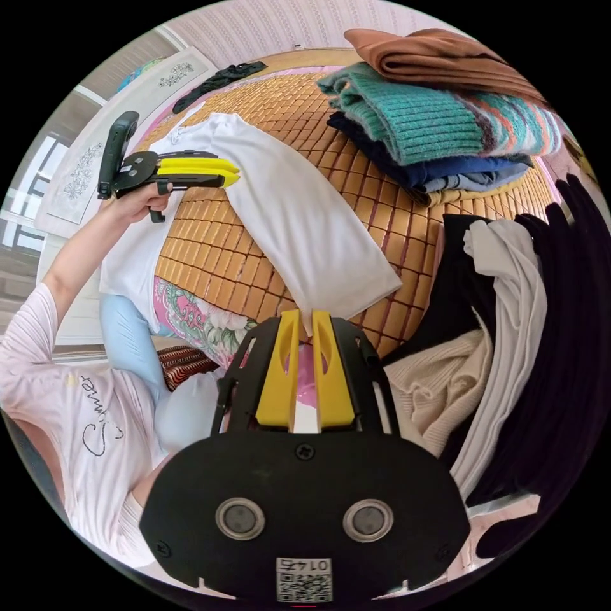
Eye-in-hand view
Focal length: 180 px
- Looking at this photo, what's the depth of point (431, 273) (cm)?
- 19.4 cm from the camera.
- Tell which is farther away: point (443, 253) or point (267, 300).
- Point (267, 300) is further.
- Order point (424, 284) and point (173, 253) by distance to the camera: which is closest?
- That's point (424, 284).
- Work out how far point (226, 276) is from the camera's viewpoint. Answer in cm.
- About 26.3 cm from the camera.
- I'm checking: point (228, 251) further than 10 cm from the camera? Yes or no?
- Yes
